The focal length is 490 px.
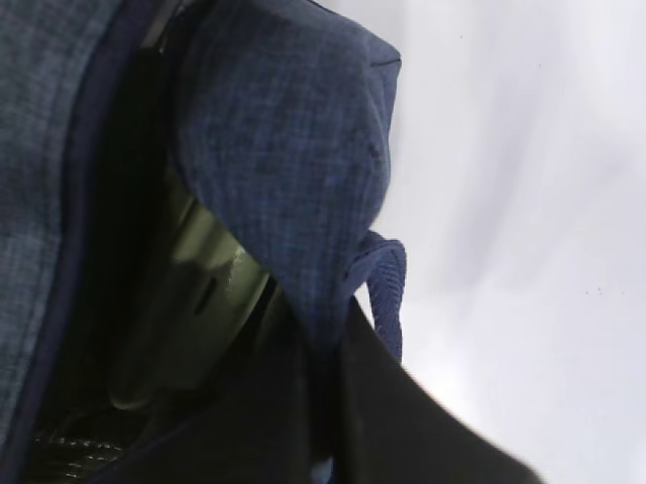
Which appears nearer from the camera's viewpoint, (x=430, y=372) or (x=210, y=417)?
(x=210, y=417)

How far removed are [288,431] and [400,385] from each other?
0.021 meters

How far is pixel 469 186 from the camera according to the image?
0.302 meters

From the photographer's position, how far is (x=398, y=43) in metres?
0.293

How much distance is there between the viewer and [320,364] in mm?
102

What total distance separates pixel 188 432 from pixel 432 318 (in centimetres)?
25.6

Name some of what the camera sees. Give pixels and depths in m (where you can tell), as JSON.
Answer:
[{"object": "fabric", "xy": [324, 343], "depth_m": 0.102}, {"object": "pale green lunch box lid", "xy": [197, 293]}]

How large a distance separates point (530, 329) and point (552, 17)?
0.616 feet

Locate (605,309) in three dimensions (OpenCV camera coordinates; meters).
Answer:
(0.171, 0.052, 0.306)

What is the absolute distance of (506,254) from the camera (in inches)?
12.02

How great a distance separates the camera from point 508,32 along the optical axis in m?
0.295

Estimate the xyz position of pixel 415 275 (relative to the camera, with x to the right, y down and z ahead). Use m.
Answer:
(0.056, 0.032, 0.305)

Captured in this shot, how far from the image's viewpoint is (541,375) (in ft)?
1.010

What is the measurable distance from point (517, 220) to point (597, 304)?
2.80 inches

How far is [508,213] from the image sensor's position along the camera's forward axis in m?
0.303

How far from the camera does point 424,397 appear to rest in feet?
0.253

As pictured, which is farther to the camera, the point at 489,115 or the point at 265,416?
the point at 489,115
